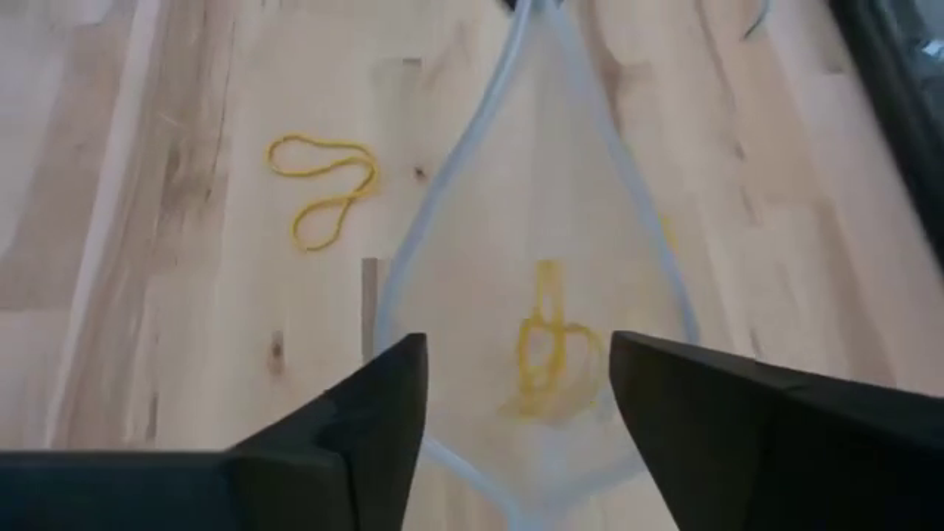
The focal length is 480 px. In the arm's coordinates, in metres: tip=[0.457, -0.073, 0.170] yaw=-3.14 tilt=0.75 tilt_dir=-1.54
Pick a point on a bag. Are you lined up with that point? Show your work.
Bag: at (533, 267)
Going straight down, the gripper lands at: (501, 416)
Error right in the picture ≈ 0.021 m
Error up in the picture ≈ 0.088 m
Picture right, in the arm's axes = (cos(yaw), sin(yaw)) = (cos(-3.14), sin(-3.14)) = (-1.000, -0.002)
Picture up, in the arm's axes = (-sin(yaw), cos(yaw)) = (0.002, -1.000)
Move = error right · picture right + error up · picture up = 0.021 · (-1.000, -0.002) + 0.088 · (0.002, -1.000) = (-0.021, -0.088) m
New position = tip + move = (0.457, -0.073) + (-0.021, -0.088) = (0.436, -0.161) m
Distance to move = √((-0.021)² + (-0.088)²) = 0.090 m
Lined up (within 0.02 m)? 0.090 ≥ 0.02, so no
